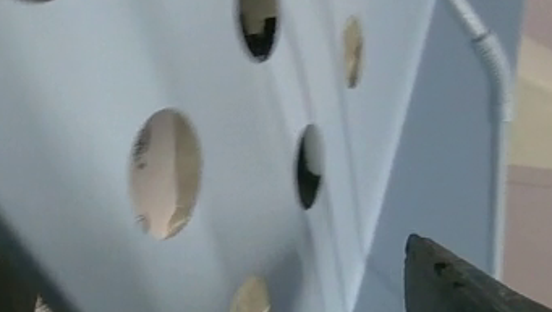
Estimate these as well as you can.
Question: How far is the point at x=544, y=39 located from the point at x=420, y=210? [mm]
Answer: 459 mm.

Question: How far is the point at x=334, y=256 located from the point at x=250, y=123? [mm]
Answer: 60 mm.

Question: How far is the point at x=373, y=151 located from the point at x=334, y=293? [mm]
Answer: 48 mm.

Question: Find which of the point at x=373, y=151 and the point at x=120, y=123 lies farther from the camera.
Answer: The point at x=373, y=151.

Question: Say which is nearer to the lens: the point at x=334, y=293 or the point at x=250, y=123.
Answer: The point at x=250, y=123.

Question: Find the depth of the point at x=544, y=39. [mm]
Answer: 619 mm.

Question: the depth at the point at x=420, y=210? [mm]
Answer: 218 mm.

